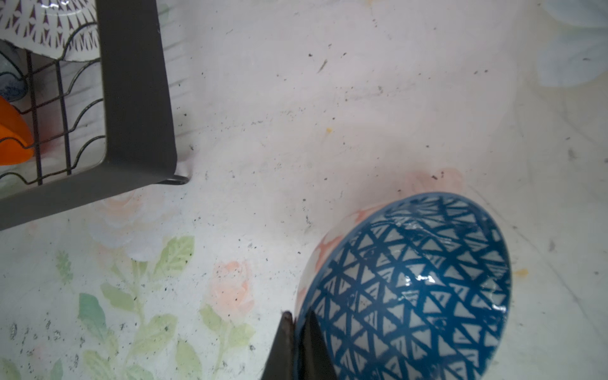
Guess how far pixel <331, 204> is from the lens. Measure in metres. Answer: Approx. 0.168 m.
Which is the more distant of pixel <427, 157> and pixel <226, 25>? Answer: Pixel <226, 25>.
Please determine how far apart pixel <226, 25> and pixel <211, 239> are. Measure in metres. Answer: Approx. 0.184 m.
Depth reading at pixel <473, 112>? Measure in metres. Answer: Approx. 0.149 m.
